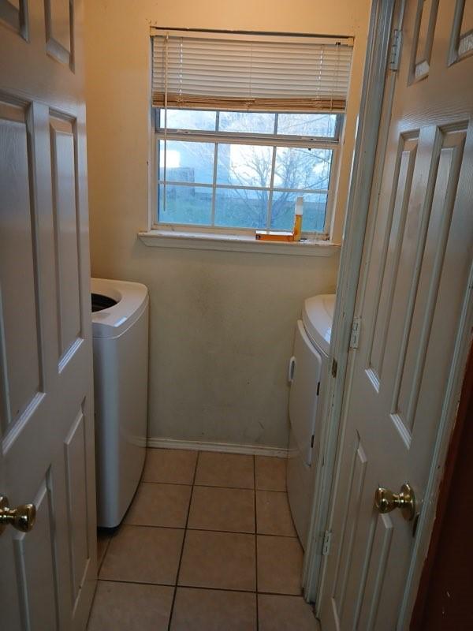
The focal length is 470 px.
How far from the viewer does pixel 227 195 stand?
2266 mm

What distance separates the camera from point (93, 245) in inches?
88.4

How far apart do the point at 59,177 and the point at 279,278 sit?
1330 mm

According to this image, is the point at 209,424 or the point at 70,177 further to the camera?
the point at 209,424

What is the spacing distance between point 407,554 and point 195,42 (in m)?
2.01

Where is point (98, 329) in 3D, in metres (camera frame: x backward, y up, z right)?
(-1.67, -0.05, -0.49)

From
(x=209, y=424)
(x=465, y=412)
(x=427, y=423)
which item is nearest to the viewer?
(x=465, y=412)

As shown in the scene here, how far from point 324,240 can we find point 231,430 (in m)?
1.10

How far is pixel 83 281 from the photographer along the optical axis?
51.6 inches

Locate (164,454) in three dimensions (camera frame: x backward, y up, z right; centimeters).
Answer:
(-249, -74, -38)

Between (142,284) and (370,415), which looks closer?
(370,415)

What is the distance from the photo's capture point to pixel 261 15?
1.94 m

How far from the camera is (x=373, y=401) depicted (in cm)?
114

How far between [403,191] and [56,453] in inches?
39.6

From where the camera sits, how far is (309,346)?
1832 millimetres

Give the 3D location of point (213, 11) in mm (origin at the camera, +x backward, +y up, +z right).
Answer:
(-1938, 1253, -96)

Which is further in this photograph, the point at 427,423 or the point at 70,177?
the point at 70,177

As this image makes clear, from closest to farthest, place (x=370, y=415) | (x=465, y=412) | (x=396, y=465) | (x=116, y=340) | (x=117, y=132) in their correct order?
(x=465, y=412)
(x=396, y=465)
(x=370, y=415)
(x=116, y=340)
(x=117, y=132)

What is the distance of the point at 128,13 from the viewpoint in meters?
1.94

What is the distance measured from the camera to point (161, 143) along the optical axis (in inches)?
86.4

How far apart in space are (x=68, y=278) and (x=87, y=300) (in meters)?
0.19

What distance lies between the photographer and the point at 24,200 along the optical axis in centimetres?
88

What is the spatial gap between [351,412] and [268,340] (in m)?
1.03
